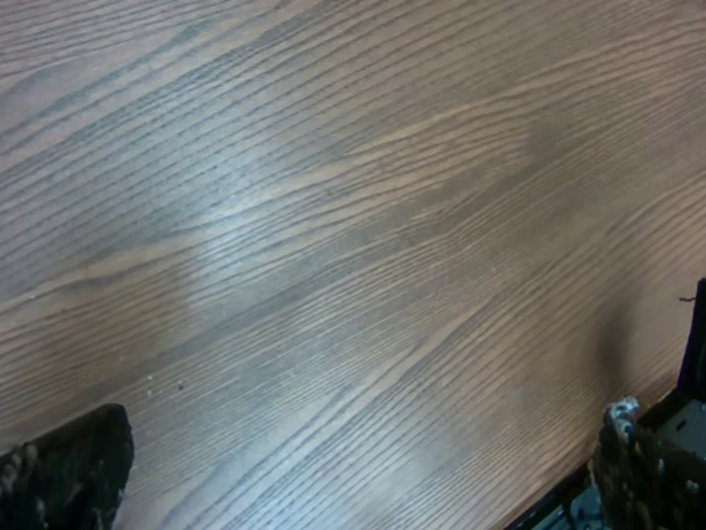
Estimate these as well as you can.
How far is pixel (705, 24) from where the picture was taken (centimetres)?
49.7
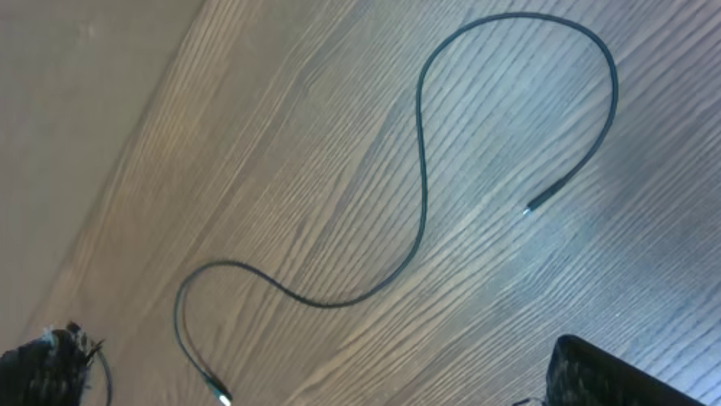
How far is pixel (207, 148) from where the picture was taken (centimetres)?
54.2
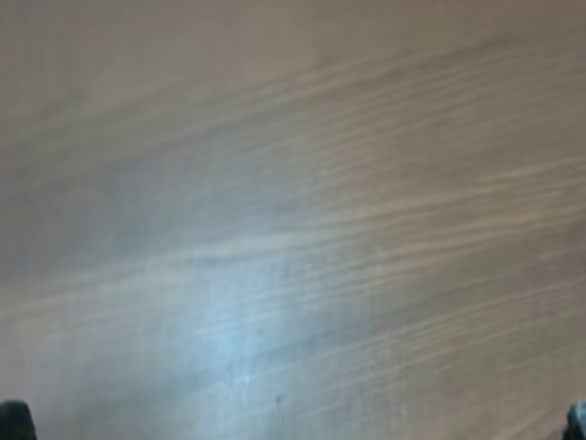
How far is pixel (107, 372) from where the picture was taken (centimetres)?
29.2
